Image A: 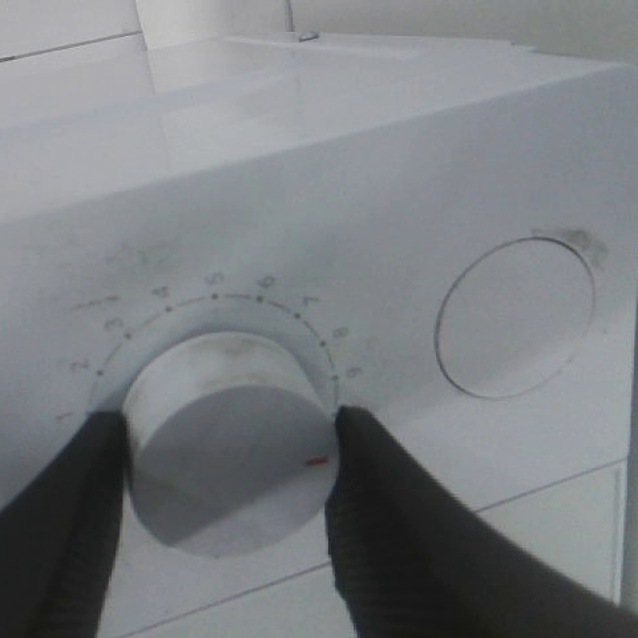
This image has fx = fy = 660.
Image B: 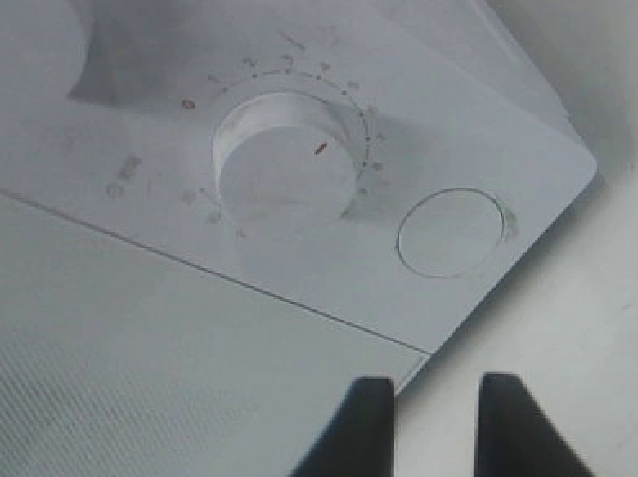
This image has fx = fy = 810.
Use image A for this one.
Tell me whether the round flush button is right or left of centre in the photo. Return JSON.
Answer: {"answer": "right"}
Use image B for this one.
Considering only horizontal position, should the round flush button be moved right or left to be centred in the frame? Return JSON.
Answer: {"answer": "left"}
